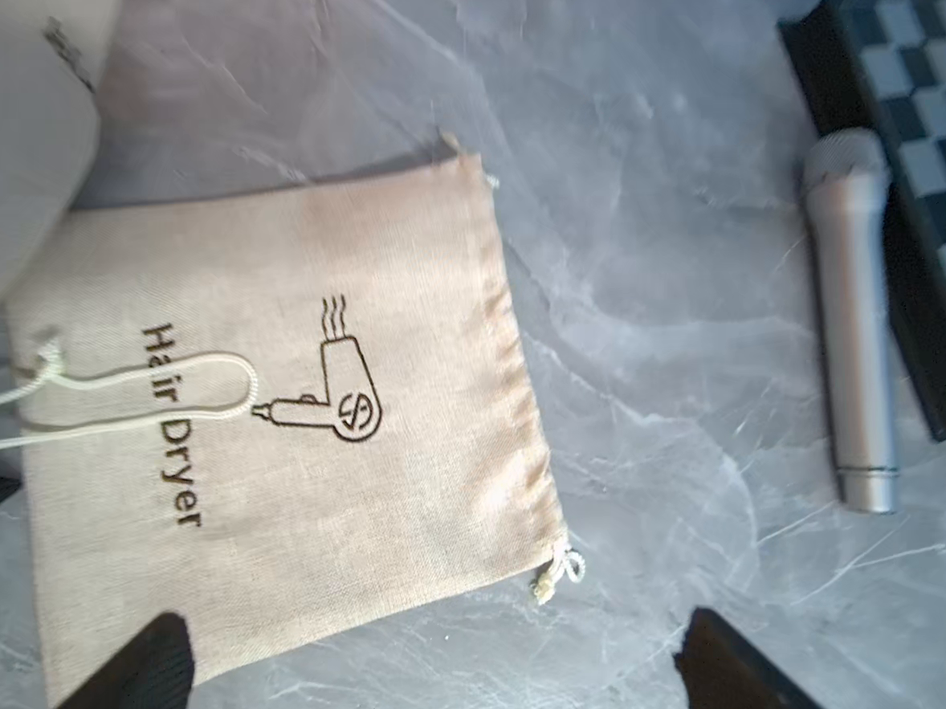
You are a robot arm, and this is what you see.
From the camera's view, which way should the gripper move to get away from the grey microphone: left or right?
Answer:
Left
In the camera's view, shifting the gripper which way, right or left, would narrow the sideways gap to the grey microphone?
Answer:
Right
